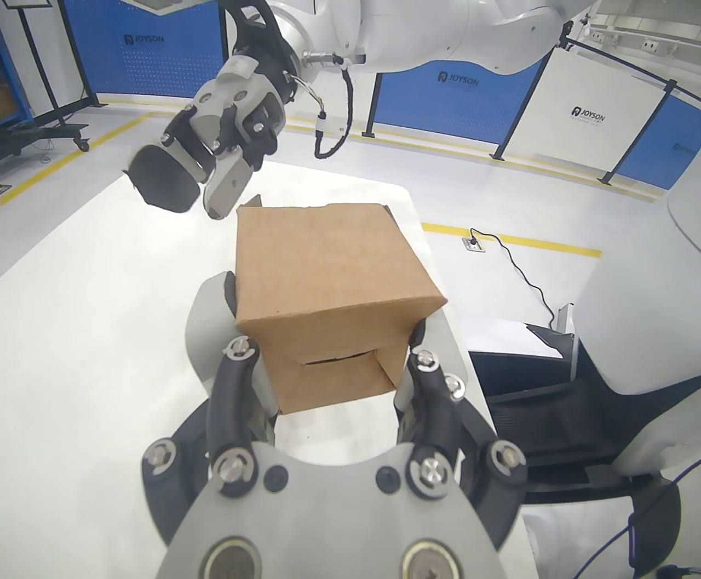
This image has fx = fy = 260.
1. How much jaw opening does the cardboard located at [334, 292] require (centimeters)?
8 centimeters.
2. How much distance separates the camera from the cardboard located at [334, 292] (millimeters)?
96 millimeters.
